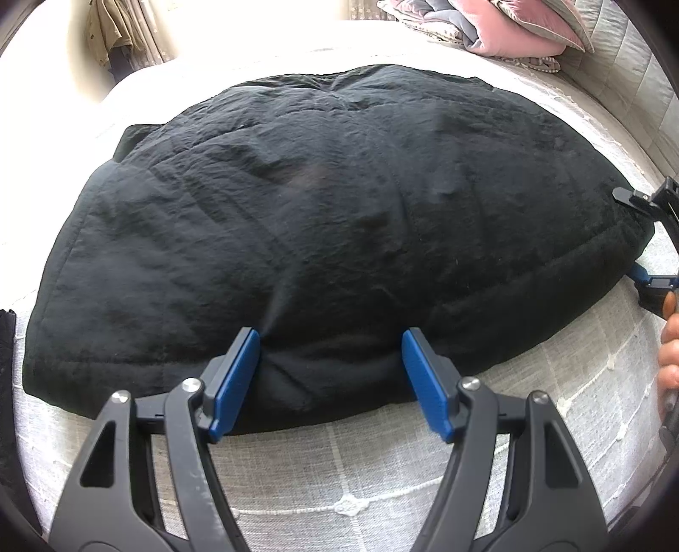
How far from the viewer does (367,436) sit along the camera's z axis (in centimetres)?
11.7

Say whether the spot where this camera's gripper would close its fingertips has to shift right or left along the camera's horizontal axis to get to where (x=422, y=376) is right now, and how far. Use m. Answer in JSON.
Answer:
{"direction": "right", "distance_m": 0.035}

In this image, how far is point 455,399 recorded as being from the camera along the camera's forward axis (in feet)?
0.222

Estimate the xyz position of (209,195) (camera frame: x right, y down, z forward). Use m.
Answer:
(-0.074, -0.046, 0.145)

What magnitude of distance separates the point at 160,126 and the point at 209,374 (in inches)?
12.91

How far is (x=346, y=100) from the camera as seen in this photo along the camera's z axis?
0.198 m

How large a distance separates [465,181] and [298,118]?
13.0cm

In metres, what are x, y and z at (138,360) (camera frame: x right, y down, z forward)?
(-0.099, 0.047, 0.104)

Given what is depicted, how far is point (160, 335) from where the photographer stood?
10.7 cm

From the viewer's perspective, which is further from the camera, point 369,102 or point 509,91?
point 509,91

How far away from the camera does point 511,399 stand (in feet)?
0.216

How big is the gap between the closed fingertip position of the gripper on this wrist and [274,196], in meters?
0.082

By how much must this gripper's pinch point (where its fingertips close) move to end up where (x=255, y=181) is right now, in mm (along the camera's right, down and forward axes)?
(-44, -87, 15)

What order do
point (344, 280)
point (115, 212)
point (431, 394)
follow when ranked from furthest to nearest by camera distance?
1. point (115, 212)
2. point (344, 280)
3. point (431, 394)

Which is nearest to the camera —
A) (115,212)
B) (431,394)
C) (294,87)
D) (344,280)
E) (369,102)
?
(431,394)

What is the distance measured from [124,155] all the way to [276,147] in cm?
25.2

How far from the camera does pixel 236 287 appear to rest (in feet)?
0.381

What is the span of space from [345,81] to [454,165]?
0.203 metres

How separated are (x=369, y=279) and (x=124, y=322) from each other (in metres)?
0.133

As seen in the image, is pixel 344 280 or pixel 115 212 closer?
pixel 344 280

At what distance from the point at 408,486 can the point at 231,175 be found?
0.210m

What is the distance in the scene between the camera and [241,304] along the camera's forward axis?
0.114 meters

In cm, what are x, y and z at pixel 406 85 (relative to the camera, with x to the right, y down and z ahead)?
(8.1, -19.6, 22.0)

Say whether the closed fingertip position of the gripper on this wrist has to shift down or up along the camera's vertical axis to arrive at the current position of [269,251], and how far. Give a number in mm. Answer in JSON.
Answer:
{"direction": "up", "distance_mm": 44}

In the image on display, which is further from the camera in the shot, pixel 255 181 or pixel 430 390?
pixel 255 181

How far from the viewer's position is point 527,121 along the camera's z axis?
0.190m

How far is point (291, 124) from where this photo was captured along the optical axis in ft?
0.564
